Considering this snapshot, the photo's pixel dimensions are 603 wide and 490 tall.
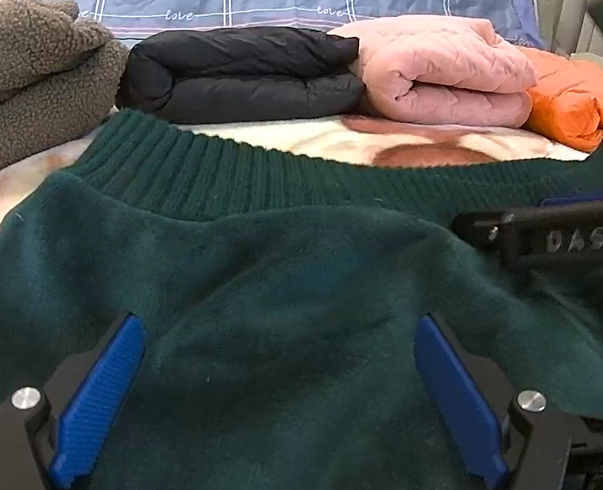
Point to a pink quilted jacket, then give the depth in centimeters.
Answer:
[440,77], 35.5 centimeters

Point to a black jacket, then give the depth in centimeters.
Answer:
(244, 77), 32.9 centimeters

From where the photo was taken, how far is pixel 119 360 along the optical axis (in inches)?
3.71

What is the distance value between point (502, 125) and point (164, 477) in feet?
1.48

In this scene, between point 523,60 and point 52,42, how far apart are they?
17.60 inches

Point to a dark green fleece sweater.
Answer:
(309, 294)

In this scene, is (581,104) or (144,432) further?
(581,104)

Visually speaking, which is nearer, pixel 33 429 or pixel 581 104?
pixel 33 429

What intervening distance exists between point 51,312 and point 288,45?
0.32 m

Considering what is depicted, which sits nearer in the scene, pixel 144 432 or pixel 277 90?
pixel 144 432

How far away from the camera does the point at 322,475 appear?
9.3cm

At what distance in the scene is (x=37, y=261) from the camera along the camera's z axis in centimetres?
11.8

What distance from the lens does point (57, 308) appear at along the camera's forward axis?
0.11m

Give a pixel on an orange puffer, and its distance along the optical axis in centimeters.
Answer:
(592, 103), 34.4 centimeters

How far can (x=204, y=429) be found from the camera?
0.333 ft

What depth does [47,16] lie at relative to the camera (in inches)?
8.50

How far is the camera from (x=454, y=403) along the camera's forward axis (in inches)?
3.40

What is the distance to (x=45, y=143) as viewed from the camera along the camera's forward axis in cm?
26.7

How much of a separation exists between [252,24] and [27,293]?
89.5cm

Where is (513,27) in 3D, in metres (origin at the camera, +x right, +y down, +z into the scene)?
(0.659, -0.638, 0.978)

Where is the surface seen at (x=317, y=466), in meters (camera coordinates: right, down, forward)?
(0.005, 0.058, 0.095)
